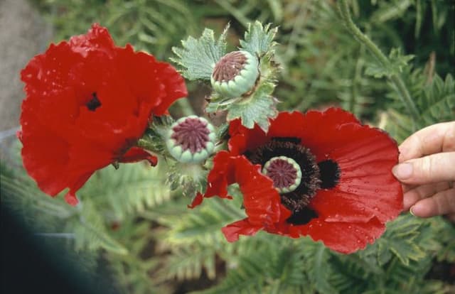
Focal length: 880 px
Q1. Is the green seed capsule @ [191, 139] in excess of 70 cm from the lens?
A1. no

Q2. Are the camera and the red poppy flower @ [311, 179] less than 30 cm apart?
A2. no

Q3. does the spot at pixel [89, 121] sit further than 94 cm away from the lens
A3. no

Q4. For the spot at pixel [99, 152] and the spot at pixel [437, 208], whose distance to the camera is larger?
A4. the spot at pixel [437, 208]

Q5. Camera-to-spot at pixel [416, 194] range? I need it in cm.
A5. approximately 72.4 cm

